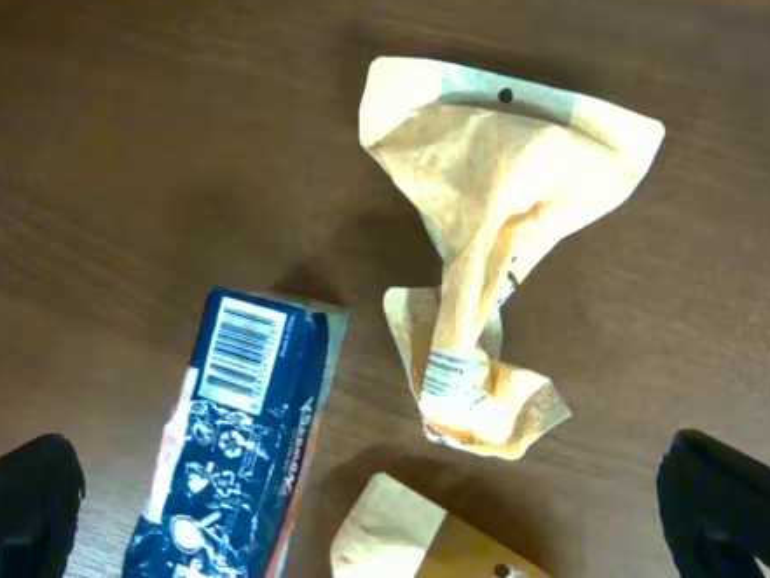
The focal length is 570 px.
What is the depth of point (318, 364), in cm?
26.4
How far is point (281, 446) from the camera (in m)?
0.25
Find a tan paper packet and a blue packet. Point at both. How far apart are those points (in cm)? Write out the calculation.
Tan paper packet: at (515, 158), depth ≈ 26.4 cm
Blue packet: at (213, 531), depth ≈ 24.5 cm
Gap across the image ≈ 21.4 cm
Depth gap = 26.4 − 24.5 = 1.9 cm
Straight-line distance = √(gap across the image² + depth gap²) = √(21.4² + 1.9²) = 21.5 cm
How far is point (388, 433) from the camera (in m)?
0.31
